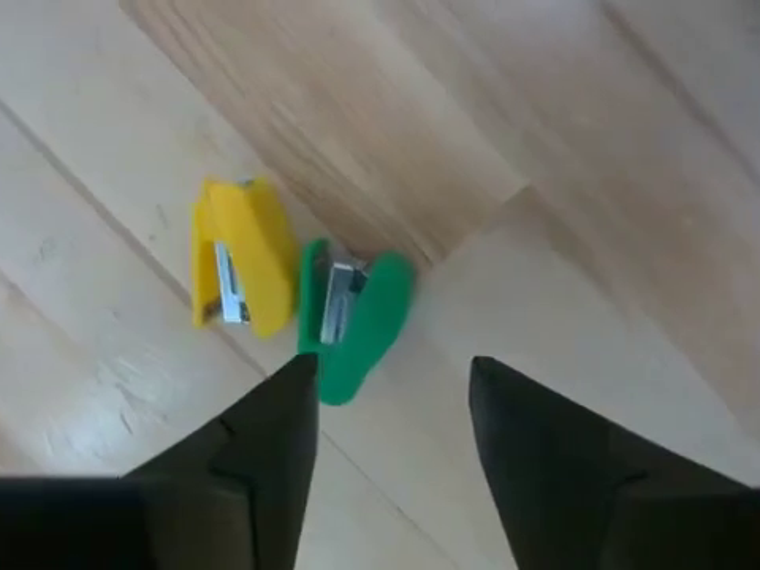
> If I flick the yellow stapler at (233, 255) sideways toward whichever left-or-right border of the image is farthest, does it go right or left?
Right.
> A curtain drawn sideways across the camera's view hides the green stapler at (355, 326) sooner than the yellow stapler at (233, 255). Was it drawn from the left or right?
Right.
